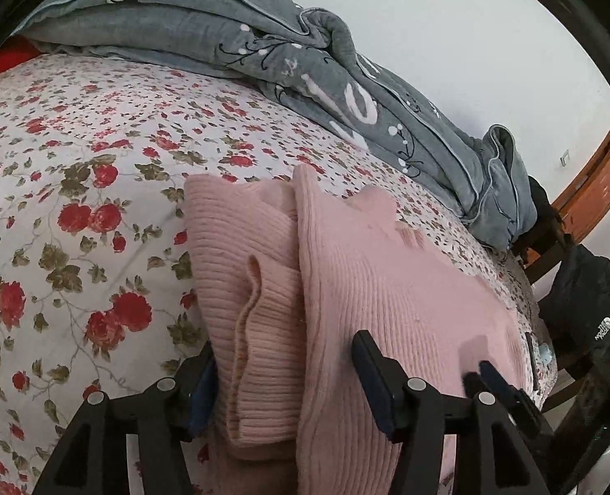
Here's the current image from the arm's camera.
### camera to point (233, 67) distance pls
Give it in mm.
About 377mm from the camera.

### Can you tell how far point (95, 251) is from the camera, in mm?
96mm or so.

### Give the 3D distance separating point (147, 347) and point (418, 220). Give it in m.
My estimate is 0.416m.

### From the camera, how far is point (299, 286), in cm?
I'd estimate 11.3cm.

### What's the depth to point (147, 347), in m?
I'd estimate 0.088m.

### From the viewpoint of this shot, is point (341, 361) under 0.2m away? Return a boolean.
true

